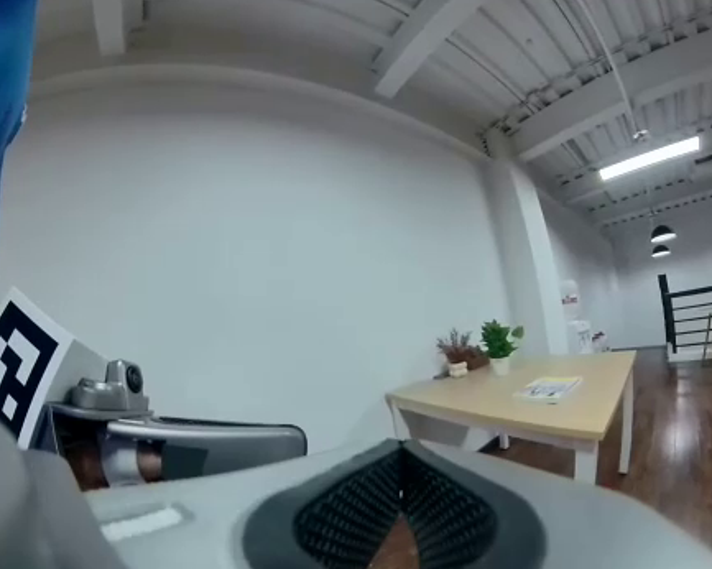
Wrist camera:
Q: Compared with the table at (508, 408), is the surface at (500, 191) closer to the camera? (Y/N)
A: N
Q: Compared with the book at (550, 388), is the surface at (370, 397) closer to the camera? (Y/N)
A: N
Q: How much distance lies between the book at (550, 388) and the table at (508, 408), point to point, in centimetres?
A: My estimate is 20 centimetres.
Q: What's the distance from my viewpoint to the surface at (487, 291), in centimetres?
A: 180 centimetres, roughly.
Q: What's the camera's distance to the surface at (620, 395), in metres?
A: The depth is 0.46 metres.
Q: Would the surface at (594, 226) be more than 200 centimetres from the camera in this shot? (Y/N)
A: Y
